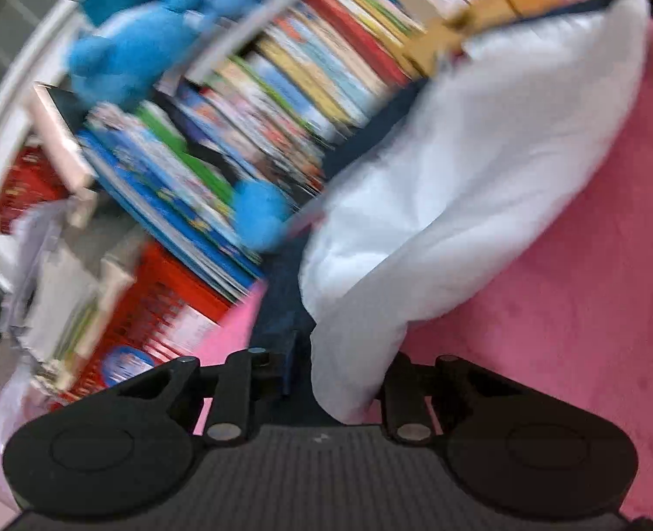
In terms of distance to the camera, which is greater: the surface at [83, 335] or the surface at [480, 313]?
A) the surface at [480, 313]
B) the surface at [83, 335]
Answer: B
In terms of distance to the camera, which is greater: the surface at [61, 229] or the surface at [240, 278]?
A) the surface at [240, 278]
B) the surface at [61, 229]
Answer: A
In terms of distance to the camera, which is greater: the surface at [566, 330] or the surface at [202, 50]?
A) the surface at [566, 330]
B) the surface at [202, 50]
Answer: B
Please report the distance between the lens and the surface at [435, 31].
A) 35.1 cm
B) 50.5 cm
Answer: A
